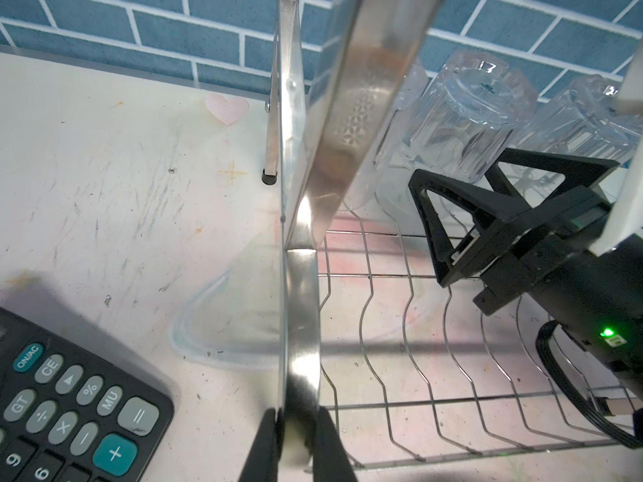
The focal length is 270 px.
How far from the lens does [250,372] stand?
20.4cm

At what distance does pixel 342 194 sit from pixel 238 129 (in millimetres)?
295

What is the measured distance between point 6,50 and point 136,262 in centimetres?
32.0

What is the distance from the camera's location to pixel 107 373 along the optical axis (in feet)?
0.535

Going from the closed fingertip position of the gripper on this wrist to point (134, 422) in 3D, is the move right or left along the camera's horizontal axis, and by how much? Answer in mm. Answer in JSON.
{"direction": "left", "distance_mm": 112}

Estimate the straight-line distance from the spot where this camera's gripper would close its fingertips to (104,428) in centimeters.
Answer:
15.1

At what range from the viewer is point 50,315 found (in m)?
0.184

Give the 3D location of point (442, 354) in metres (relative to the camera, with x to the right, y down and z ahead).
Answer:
(0.110, 0.099, 0.255)

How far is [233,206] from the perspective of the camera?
10.67 inches

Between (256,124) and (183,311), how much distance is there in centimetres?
22.4

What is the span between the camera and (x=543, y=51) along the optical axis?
1.218ft

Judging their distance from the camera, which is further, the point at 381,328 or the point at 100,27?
the point at 100,27

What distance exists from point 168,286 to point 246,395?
10.7 centimetres

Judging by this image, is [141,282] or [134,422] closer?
[134,422]

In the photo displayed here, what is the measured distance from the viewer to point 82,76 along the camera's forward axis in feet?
0.983

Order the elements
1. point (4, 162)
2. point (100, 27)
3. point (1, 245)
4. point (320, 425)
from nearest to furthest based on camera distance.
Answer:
point (320, 425)
point (1, 245)
point (4, 162)
point (100, 27)

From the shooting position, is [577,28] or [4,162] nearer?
[4,162]

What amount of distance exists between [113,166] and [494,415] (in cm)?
41.7

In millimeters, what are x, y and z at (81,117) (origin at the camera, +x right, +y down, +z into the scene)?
(-256, -123, 275)

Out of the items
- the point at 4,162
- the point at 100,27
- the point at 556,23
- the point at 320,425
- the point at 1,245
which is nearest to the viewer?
the point at 320,425

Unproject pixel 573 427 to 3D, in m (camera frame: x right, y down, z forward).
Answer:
(0.228, 0.159, 0.258)

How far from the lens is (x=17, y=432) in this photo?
134 mm

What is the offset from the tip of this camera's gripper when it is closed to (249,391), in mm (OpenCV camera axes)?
(-46, 51, 109)

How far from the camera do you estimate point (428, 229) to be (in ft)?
0.612

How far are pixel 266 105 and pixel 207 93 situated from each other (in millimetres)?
73

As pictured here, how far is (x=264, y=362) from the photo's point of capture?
0.689 ft

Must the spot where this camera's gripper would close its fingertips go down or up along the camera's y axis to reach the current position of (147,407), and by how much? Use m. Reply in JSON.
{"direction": "down", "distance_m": 0.046}
